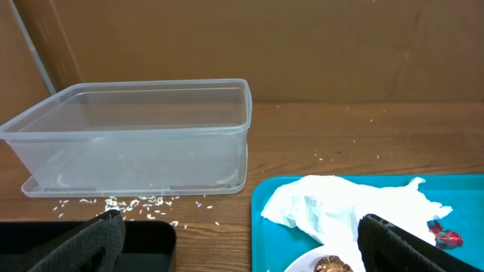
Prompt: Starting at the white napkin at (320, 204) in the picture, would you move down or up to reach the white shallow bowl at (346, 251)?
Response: Down

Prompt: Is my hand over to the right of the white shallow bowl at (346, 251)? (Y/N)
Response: N

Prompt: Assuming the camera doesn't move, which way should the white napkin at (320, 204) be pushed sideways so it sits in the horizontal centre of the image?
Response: Left

